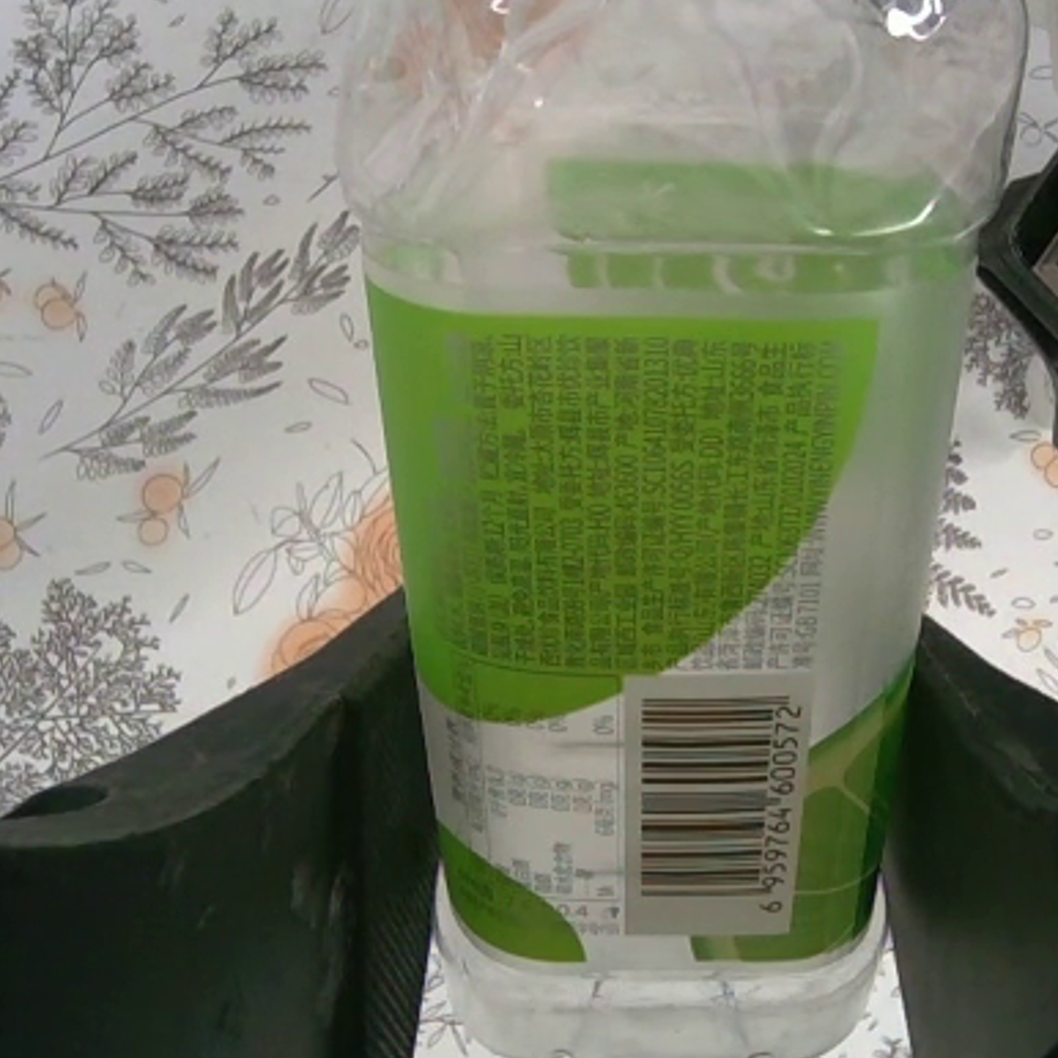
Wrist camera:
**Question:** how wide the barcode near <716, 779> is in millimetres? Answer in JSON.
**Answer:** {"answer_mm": 16}

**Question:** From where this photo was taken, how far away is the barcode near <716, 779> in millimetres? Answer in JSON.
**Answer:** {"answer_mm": 101}

